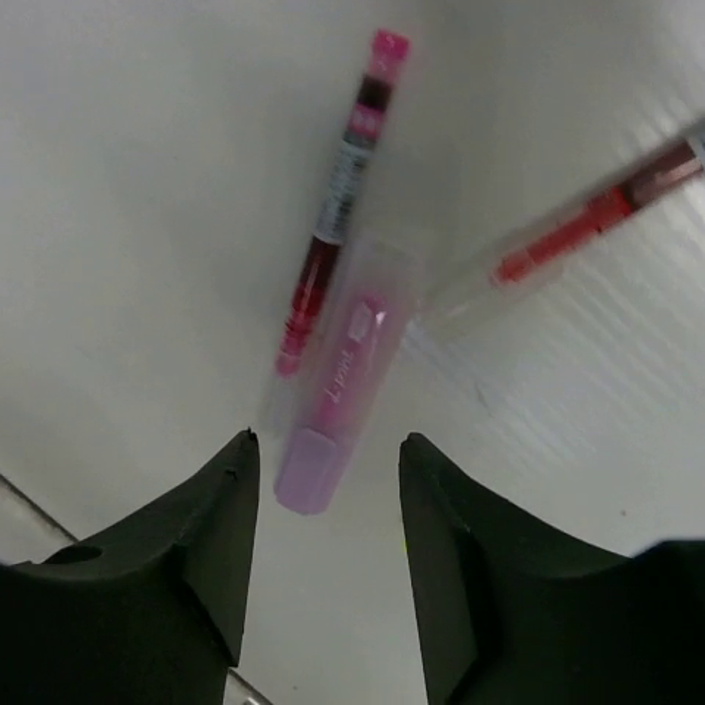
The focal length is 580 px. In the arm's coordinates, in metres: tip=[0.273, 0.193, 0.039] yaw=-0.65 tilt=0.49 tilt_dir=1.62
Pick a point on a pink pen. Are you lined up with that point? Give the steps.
Pink pen: at (373, 315)
Spot straight below the gripper: (381, 351)
Offset right in the picture ≈ -0.003 m
Offset up in the picture ≈ 0.014 m
Picture right, in the arm's axes = (cos(yaw), sin(yaw)) = (cos(-0.65), sin(-0.65)) = (0.796, -0.605)
Picture up, in the arm's axes = (-sin(yaw), cos(yaw)) = (0.605, 0.796)
Move = offset right × picture right + offset up × picture up = -0.003 × (0.796, -0.605) + 0.014 × (0.605, 0.796) = (0.006, 0.013) m
Goal = tip + move = (0.273, 0.193) + (0.006, 0.013) = (0.279, 0.206) m
Length of the move = √(0.006² + 0.013²) = 0.014 m
Lined up (within 0.02 m)? 0.014 < 0.02, so yes
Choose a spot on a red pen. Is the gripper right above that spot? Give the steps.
Red pen: at (513, 268)
Spot straight below the gripper: (381, 351)
Offset right in the picture ≈ 0.038 m
Offset up in the picture ≈ 0.034 m
Picture right, in the arm's axes = (cos(yaw), sin(yaw)) = (cos(-0.65), sin(-0.65)) = (0.796, -0.605)
Picture up, in the arm's axes = (-sin(yaw), cos(yaw)) = (0.605, 0.796)
Move = offset right × picture right + offset up × picture up = 0.038 × (0.796, -0.605) + 0.034 × (0.605, 0.796) = (0.051, 0.004) m
Goal = tip + move = (0.273, 0.193) + (0.051, 0.004) = (0.324, 0.197) m
Length of the move = √(0.051² + 0.004²) = 0.051 m
Lined up (within 0.02 m)? 0.051 ≥ 0.02, so no
